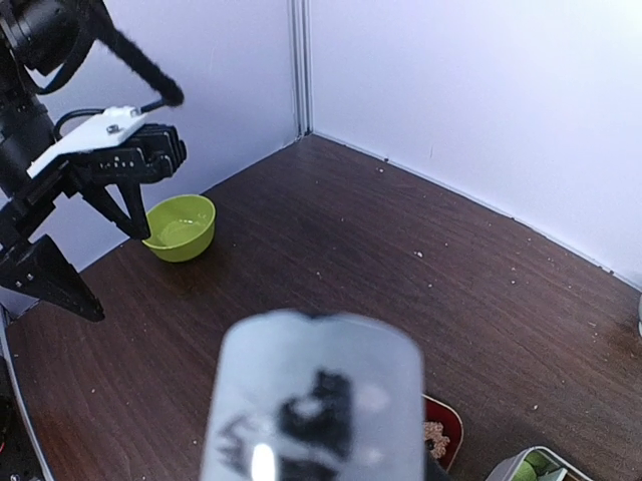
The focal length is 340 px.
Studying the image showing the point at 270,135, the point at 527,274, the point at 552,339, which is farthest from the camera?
the point at 270,135

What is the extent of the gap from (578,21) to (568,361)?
44.1 centimetres

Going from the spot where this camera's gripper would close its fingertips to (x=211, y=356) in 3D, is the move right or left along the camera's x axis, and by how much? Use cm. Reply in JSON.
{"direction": "left", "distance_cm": 12.8}

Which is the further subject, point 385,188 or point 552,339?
point 385,188

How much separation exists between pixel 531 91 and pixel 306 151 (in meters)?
0.430

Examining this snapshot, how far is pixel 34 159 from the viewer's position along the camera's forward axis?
0.147 m

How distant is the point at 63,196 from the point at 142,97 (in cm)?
19.8

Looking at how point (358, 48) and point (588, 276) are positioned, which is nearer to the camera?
point (588, 276)

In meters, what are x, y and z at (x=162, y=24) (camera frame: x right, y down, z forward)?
(-0.255, -0.333, 0.415)

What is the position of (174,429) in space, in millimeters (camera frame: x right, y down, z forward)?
(-152, 192, 281)

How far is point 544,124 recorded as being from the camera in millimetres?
418

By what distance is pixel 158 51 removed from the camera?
436mm

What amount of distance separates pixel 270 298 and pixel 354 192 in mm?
244

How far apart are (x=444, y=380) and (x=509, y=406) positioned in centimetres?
7.9

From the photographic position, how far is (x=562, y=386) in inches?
11.77

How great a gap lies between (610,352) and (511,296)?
0.168 metres

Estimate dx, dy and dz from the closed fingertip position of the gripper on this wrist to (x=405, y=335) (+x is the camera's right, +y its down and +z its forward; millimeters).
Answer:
(87, 54, 271)

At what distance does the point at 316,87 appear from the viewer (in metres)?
0.682

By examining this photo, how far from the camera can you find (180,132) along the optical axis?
0.535 m

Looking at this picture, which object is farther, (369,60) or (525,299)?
(369,60)

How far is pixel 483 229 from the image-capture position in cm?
49.4

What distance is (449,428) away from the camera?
27.2cm

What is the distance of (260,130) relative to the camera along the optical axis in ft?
2.207

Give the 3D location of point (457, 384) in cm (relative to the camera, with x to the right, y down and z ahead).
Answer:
(13.9, 15.4, 31.8)

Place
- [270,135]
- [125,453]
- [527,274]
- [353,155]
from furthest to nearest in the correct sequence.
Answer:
[270,135], [353,155], [527,274], [125,453]

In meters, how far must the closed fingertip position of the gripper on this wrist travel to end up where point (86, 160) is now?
0.178

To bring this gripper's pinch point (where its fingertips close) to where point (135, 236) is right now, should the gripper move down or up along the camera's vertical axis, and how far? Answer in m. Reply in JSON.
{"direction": "up", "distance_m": 0.056}
